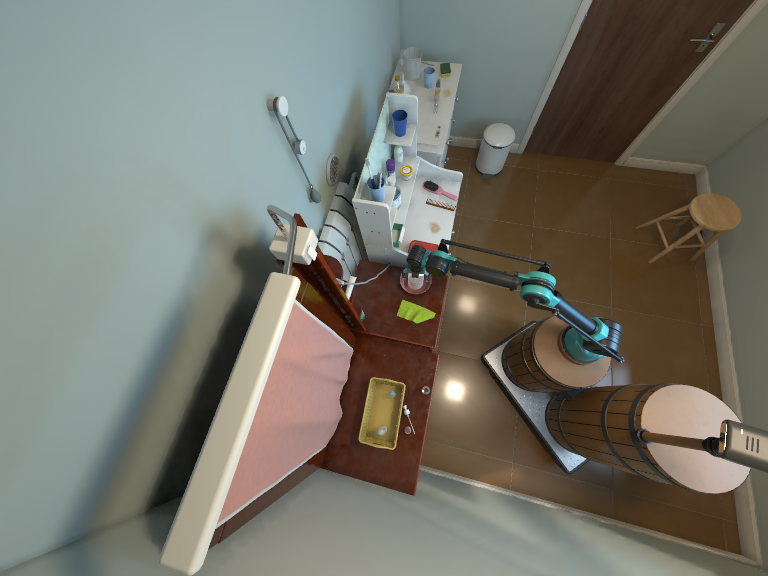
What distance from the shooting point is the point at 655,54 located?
192.7 centimetres

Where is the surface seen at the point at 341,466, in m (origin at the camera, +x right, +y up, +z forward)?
(-0.196, -0.822, 1.402)

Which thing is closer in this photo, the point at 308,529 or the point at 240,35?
the point at 240,35

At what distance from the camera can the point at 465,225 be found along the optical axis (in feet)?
8.607

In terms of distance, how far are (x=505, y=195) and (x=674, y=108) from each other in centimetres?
122.7

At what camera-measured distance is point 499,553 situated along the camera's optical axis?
38.95 inches

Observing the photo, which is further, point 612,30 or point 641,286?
point 641,286

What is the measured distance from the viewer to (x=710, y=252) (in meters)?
2.326

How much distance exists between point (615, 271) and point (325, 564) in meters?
2.681

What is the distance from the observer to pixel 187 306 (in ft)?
2.404

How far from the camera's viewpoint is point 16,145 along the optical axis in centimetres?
39.8

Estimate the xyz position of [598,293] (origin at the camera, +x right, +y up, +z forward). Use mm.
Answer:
(1641, -42, 2330)

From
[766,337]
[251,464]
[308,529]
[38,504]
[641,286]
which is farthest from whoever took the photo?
[641,286]

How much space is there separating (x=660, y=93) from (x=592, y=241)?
1066mm

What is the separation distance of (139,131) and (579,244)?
280.7 cm

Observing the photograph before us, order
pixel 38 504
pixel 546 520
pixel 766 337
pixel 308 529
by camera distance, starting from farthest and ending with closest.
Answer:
pixel 766 337 → pixel 546 520 → pixel 308 529 → pixel 38 504

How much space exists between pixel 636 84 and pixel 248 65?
8.587ft

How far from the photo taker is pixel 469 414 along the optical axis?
2109 mm

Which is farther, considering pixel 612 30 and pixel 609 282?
pixel 609 282

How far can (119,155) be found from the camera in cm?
52.1

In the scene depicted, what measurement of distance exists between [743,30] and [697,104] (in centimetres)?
46.5

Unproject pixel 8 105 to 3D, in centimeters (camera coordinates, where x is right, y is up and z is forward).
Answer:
(-47.3, 23.0, 38.4)

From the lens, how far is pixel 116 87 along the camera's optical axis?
49.7cm
